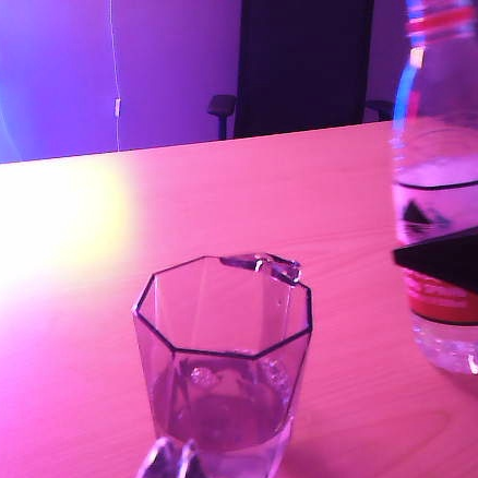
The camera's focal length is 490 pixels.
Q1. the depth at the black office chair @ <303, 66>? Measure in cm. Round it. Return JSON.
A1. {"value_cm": 171}

